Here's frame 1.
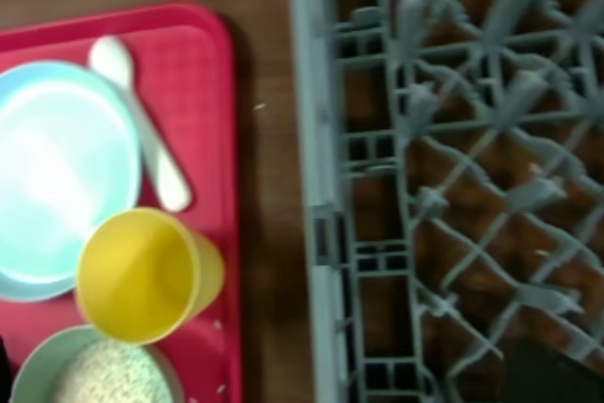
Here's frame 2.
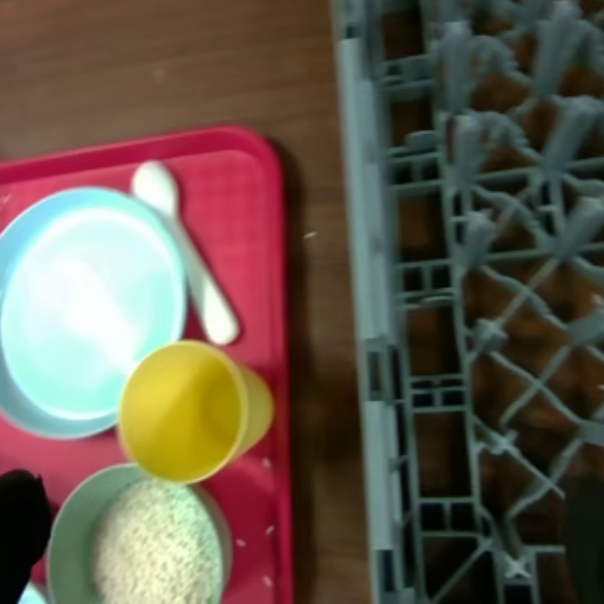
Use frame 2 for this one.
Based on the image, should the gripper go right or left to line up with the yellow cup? left
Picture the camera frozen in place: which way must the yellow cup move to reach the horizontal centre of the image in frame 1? right
